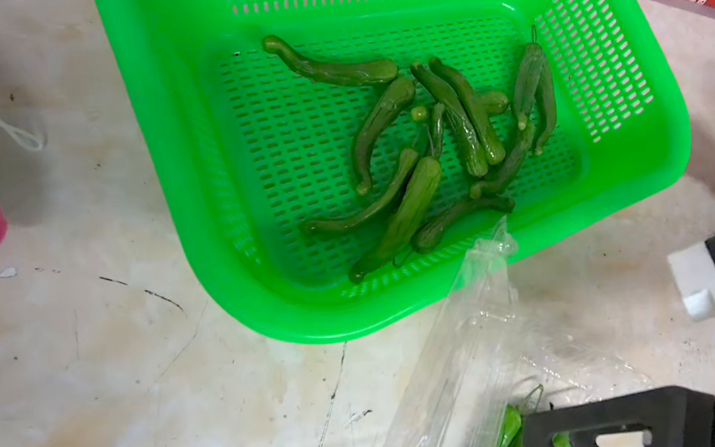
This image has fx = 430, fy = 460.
Operator: So how far away from us is the spot at pixel <624, 50> in this picture?
A. 579 mm
B. 345 mm
C. 972 mm
Robot: B.
Operator: Please report the distance between the lens and the spot at pixel <453, 13>.
A. 413 mm
B. 270 mm
C. 631 mm
Robot: A.
Operator: Between the spot at pixel <202, 166> and the spot at pixel <361, 28>, which is at greater depth?
A. the spot at pixel <361, 28>
B. the spot at pixel <202, 166>
Robot: A.
Operator: Is the spot at pixel <177, 213> nearer than 140 mm to the camera or not?
A. No
B. Yes
Robot: A.
Operator: From where this photo was taken, how far away is the spot at pixel <395, 291>?
A. 129 mm
B. 232 mm
Robot: B.
Operator: please estimate depth for the spot at pixel <309, 229>
A. 322 mm
B. 562 mm
C. 979 mm
D. 1708 mm
Robot: A.
